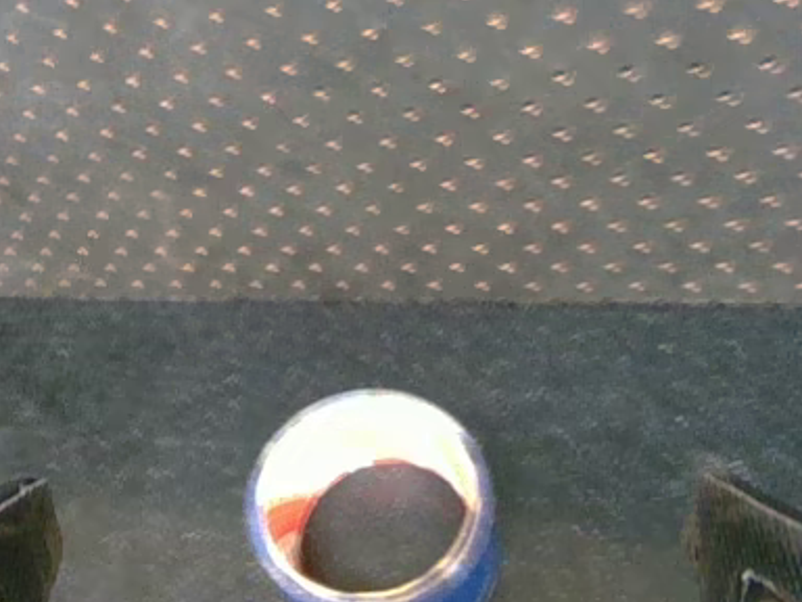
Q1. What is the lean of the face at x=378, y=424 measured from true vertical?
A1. about 2 degrees

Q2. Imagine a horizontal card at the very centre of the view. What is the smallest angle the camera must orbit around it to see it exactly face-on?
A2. about 41 degrees

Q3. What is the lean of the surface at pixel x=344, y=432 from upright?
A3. about 2 degrees

